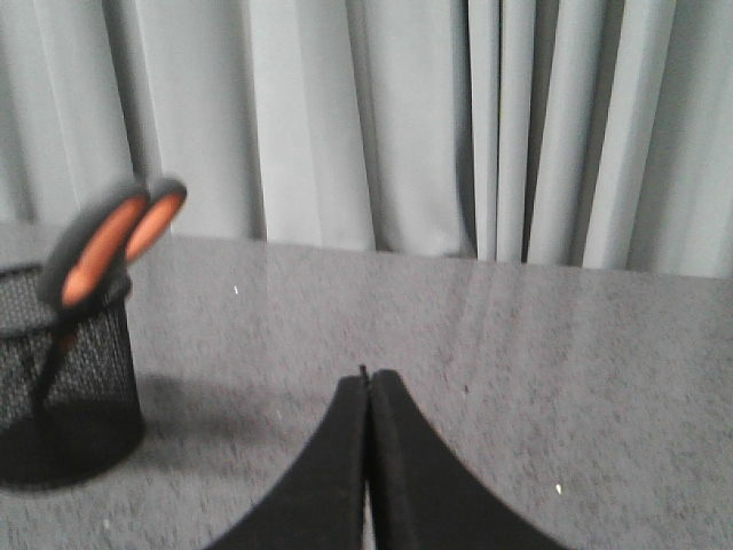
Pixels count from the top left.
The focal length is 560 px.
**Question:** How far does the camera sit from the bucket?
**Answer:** 10.7 inches

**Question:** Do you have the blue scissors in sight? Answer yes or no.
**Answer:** no

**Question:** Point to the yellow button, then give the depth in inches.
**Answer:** I can't tell, because I don't see any yellow button.

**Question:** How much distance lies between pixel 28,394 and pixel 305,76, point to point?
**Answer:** 16.3 inches

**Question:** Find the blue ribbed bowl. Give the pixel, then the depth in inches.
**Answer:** I can't spot any blue ribbed bowl.

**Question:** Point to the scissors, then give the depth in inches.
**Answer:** 109,241, 9.2 inches

